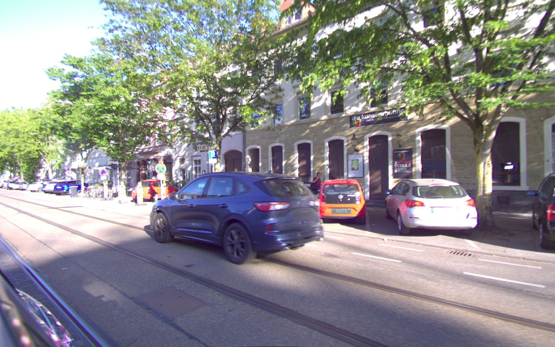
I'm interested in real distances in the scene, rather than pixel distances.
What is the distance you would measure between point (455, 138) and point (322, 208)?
1083 cm

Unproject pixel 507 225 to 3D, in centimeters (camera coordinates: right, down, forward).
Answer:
(752, 164, 924)

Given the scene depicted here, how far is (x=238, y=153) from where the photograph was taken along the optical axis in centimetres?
2171

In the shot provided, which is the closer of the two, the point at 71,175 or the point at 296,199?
the point at 296,199

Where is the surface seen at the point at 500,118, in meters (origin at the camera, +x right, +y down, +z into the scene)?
(5.97, -1.38, 7.58)

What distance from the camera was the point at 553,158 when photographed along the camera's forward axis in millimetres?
10410

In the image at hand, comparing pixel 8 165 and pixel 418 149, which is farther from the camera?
pixel 8 165

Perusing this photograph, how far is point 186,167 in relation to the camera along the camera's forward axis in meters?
26.2

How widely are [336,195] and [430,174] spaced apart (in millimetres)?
10290

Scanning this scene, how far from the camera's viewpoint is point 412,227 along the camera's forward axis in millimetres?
7504

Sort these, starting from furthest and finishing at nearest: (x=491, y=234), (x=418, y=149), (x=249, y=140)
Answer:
(x=249, y=140), (x=418, y=149), (x=491, y=234)

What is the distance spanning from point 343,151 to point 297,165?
3.18 meters

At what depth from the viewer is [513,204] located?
11.0m

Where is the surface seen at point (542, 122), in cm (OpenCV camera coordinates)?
(990, -178, 1061)

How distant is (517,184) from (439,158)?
2.87 metres

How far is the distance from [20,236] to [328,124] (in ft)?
46.0

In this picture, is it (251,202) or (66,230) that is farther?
(66,230)

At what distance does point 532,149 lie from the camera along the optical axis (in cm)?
1076

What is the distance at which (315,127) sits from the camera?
17.1 metres

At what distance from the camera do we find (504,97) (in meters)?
7.31

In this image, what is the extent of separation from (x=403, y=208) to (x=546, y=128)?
7391 mm

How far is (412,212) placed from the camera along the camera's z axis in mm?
7413

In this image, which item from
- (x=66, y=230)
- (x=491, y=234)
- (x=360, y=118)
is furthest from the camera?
(x=360, y=118)
